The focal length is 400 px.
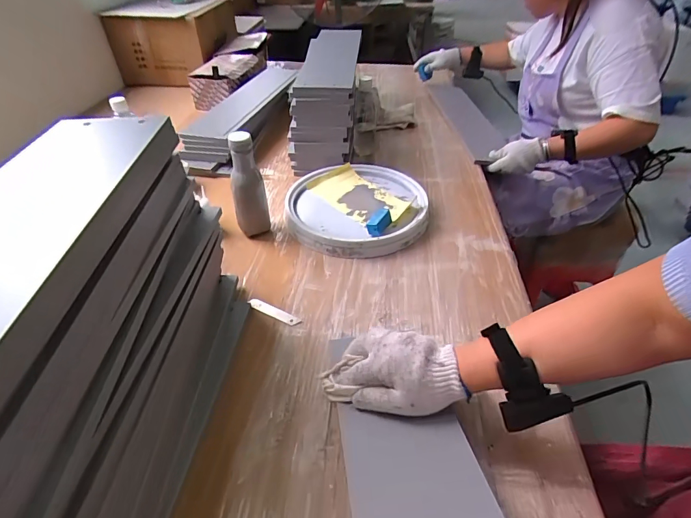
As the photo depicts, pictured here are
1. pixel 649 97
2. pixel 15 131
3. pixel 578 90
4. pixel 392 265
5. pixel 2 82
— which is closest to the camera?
pixel 392 265

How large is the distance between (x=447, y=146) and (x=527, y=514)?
973 millimetres

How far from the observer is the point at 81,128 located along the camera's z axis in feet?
1.528

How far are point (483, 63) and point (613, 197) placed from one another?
0.718 metres

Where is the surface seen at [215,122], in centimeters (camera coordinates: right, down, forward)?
(-47.3, -49.7, 144.0)

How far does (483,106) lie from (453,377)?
1449 mm

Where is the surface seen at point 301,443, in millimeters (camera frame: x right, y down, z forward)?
(-53, 224, 483)

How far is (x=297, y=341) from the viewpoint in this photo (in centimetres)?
60.3

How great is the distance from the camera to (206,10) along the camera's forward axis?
150.7cm

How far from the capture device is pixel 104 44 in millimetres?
1452

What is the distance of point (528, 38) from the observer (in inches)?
53.99

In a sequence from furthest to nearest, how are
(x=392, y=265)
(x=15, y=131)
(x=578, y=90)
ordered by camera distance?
(x=15, y=131), (x=578, y=90), (x=392, y=265)

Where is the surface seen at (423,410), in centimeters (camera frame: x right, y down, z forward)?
(8.6, 16.6, 43.4)

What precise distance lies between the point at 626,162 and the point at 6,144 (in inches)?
81.21

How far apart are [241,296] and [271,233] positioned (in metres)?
0.181

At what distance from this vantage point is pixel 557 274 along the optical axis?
1357mm

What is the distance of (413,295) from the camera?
68.5 cm

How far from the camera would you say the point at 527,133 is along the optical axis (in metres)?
1.225

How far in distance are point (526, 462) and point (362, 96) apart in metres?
0.950

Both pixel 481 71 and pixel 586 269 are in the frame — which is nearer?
pixel 586 269

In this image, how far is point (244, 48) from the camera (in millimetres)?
1597

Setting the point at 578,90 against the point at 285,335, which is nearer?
the point at 285,335

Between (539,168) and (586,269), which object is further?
(586,269)
